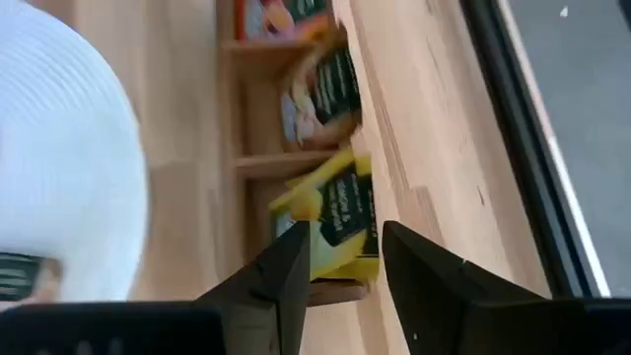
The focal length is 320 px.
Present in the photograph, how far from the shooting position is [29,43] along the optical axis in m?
0.245

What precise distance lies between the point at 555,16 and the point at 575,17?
0.266 feet

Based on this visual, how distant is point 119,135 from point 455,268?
9.75 inches

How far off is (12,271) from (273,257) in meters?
0.236

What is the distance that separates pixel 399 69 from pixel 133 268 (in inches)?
9.75

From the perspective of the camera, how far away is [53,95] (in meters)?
0.237

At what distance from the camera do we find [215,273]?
21.8 centimetres

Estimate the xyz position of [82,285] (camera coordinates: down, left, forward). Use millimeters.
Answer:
(71, 159, 210)

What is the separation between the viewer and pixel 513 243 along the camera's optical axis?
0.233 m

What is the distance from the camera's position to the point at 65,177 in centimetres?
22.5

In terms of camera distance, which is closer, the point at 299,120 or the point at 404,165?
the point at 299,120

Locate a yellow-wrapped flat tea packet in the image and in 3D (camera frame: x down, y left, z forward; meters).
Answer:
(339, 213), at (0.018, -0.010, 0.169)

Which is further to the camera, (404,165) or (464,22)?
(464,22)

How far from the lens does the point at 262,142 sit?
233 millimetres

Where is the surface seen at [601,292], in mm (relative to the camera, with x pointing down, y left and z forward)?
(78, -193, 218)

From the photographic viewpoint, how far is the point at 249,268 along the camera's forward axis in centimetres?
7.0

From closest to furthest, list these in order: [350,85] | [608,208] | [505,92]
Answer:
[350,85] < [505,92] < [608,208]

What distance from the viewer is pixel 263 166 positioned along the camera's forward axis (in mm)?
194
